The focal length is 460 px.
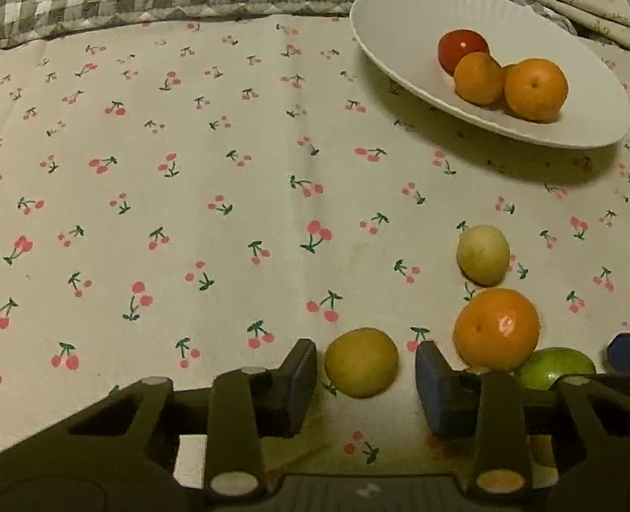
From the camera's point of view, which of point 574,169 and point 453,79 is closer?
point 574,169

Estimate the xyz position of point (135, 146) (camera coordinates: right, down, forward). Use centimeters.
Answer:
(-10.1, -6.0, 23.3)

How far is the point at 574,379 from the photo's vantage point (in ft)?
0.303

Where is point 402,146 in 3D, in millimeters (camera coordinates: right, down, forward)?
(49, -63, 251)

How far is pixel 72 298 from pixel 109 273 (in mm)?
21

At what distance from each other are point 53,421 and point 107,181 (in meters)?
0.124

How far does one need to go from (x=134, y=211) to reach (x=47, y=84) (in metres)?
0.152

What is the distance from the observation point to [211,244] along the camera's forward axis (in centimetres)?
20.0

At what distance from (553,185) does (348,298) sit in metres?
0.154

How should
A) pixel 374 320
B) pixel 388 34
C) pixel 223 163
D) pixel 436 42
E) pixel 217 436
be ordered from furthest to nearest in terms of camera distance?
1. pixel 436 42
2. pixel 388 34
3. pixel 223 163
4. pixel 374 320
5. pixel 217 436

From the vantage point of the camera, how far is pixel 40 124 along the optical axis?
239mm

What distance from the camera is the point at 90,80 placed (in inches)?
10.43

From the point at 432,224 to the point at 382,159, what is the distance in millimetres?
48

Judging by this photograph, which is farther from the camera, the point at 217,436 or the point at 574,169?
the point at 574,169

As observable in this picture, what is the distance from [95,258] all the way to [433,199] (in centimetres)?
17.0

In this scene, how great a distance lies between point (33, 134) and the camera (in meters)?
0.234

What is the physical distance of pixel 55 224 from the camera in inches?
7.89

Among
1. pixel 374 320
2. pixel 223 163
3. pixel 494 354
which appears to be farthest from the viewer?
pixel 223 163

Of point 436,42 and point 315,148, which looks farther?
point 436,42

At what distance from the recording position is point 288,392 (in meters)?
0.113

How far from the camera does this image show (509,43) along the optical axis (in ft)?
1.037

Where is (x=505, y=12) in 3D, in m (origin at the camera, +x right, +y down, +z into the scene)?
(0.157, -0.208, 0.320)

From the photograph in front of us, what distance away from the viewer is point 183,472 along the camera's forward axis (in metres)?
0.144
